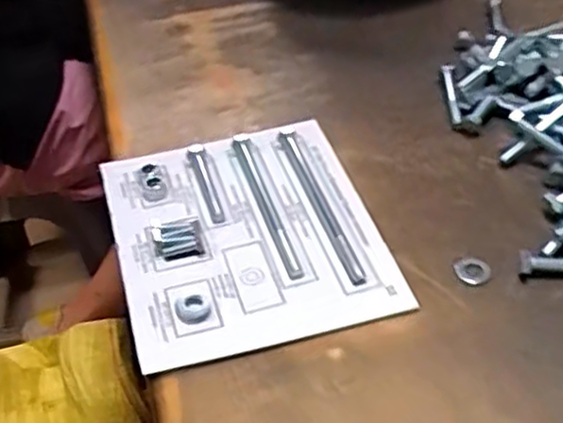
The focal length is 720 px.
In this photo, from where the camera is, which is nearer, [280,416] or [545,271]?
[280,416]

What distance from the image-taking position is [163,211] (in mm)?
569

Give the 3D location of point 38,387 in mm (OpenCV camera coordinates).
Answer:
(-348, 252, 1010)

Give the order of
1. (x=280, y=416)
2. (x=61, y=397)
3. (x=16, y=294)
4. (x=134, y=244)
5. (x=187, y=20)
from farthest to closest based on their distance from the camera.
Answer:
1. (x=16, y=294)
2. (x=61, y=397)
3. (x=187, y=20)
4. (x=134, y=244)
5. (x=280, y=416)

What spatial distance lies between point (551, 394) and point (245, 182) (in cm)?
28.3

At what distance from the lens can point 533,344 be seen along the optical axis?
0.468m

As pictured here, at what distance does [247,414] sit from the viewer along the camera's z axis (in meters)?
0.436

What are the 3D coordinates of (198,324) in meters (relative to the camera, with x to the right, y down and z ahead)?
(-0.056, 0.076, 0.485)

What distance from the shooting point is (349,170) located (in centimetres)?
61.3

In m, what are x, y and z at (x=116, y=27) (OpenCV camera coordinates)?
(-0.197, -0.219, 0.864)

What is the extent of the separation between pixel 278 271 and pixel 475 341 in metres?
0.142

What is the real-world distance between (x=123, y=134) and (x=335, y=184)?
20.5 cm

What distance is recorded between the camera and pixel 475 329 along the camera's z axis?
1.581 feet

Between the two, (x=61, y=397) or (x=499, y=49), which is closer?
(x=499, y=49)

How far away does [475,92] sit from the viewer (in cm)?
65.2

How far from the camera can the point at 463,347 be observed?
470 mm

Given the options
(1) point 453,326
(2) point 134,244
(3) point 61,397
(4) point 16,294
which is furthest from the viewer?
(4) point 16,294

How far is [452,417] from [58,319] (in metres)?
0.849

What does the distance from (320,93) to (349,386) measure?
322 mm

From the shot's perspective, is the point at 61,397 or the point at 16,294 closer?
the point at 61,397

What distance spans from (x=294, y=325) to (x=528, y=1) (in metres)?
0.506

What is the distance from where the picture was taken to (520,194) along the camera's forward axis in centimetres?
57.7

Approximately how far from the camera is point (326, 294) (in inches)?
19.78
